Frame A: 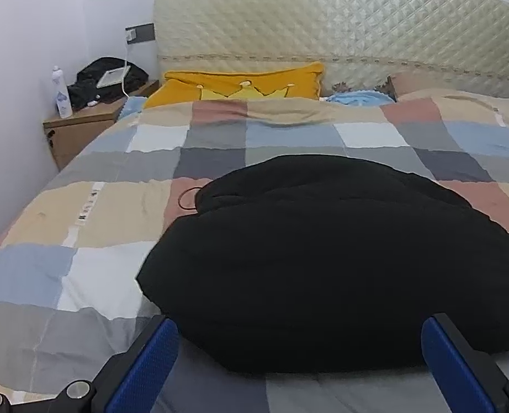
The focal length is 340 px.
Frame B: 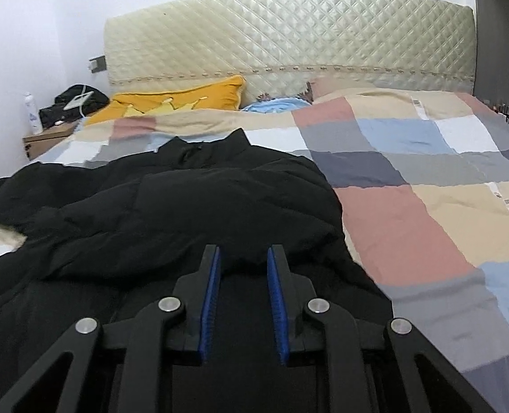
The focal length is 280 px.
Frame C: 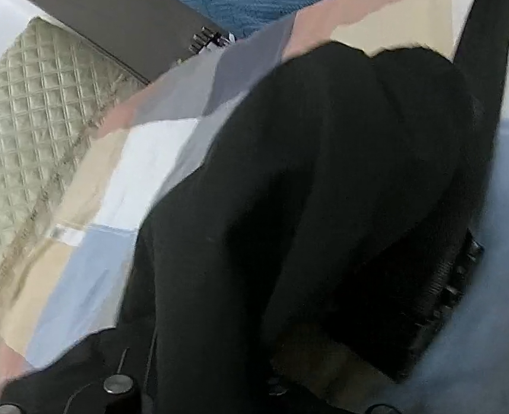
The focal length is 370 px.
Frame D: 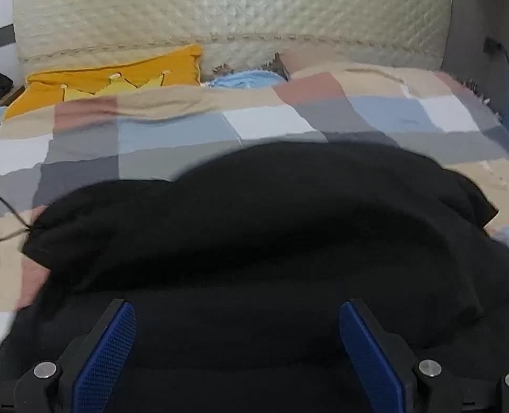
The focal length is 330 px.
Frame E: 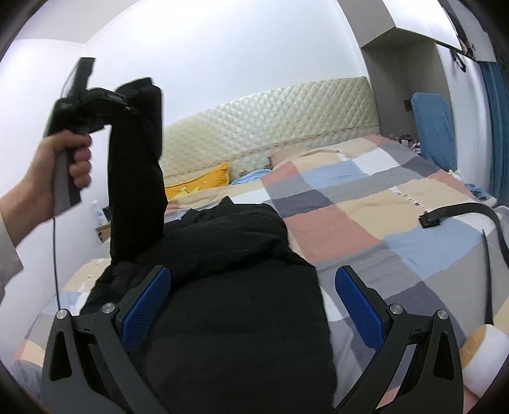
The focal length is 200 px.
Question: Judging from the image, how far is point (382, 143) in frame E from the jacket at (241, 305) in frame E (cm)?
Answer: 100.2 centimeters

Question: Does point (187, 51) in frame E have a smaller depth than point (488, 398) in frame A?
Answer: no

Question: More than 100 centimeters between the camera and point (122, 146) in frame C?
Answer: no

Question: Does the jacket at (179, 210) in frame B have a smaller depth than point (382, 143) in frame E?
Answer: yes

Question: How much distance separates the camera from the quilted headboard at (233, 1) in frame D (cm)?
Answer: 95.7 centimeters

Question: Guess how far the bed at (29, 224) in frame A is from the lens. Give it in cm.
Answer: 68.3 centimeters

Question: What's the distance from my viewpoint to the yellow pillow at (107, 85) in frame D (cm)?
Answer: 81.2 centimeters

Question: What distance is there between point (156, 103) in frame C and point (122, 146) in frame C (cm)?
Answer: 10.0 centimeters

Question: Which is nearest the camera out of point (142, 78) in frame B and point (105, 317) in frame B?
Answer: point (105, 317) in frame B

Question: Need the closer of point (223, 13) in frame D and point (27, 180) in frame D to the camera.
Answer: point (27, 180) in frame D

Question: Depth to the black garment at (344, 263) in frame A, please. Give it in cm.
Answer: 33.9 centimeters

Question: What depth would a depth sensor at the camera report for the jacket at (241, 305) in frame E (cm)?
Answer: 29.0 centimeters

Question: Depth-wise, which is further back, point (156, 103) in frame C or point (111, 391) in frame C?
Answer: point (156, 103) in frame C

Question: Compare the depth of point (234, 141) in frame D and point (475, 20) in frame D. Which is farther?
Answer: point (475, 20) in frame D

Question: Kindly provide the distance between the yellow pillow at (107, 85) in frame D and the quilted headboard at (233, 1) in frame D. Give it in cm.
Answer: 52.4 centimeters

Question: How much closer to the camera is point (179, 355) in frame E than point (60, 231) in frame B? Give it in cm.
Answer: 8.7 centimeters

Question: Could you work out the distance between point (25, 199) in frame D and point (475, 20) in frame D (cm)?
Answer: 183.7 centimeters

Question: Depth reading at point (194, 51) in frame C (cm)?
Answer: 107.0 centimeters

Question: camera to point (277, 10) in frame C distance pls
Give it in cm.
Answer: 67.3 centimeters

